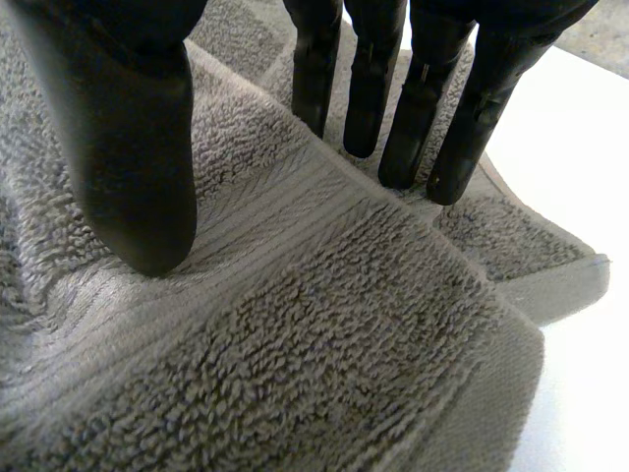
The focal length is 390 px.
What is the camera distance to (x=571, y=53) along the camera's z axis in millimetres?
469

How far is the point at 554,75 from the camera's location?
0.411 metres

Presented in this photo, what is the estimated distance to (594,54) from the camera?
455mm

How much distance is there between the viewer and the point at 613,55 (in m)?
0.444

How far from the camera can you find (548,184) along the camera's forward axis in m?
0.313

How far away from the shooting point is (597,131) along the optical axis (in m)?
0.358

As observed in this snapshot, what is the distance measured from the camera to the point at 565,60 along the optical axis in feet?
1.449

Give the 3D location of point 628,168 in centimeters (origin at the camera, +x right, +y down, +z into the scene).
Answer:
(27.3, -5.5, 32.9)

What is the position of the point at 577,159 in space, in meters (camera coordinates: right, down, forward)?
(0.230, -0.063, 0.331)

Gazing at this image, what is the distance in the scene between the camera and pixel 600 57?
0.452 m

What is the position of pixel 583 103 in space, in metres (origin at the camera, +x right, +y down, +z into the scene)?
(0.272, -0.129, 0.383)

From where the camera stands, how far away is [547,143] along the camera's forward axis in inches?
13.40
